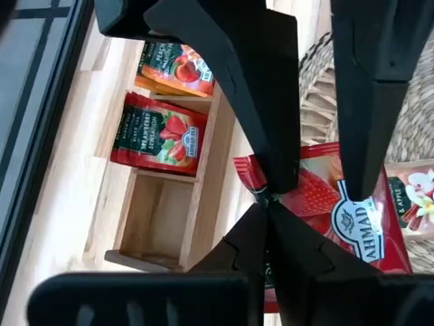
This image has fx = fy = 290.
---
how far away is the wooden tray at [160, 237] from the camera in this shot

approximately 11.8 inches

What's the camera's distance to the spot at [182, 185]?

approximately 12.1 inches

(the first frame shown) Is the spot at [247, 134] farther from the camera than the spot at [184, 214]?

no

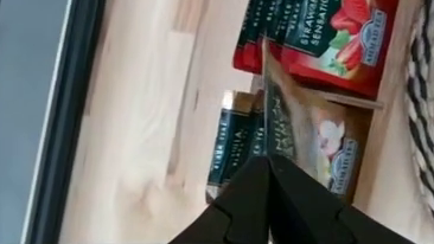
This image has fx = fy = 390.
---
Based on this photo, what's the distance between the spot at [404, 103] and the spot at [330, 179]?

approximately 2.9 inches

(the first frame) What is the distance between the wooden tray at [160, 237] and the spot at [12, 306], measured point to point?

approximately 8.5 inches

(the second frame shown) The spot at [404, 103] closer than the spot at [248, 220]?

no

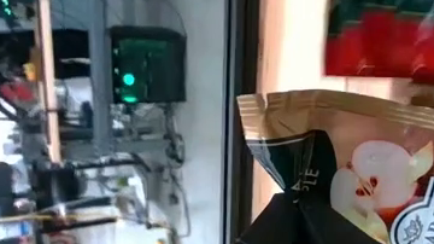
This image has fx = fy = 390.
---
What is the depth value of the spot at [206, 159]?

approximately 81.2 inches

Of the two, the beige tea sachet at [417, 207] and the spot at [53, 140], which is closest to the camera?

the beige tea sachet at [417, 207]

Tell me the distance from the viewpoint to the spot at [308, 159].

approximately 4.0 inches

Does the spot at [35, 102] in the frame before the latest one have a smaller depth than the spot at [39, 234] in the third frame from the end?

no

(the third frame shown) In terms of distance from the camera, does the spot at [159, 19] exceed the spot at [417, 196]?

yes

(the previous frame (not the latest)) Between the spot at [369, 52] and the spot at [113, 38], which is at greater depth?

the spot at [113, 38]

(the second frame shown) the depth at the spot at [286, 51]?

approximately 7.5 inches

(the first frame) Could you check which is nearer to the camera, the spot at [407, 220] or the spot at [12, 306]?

the spot at [407, 220]

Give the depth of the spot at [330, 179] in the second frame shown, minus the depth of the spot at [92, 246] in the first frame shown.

-5.5 inches

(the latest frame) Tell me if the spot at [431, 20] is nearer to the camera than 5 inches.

yes

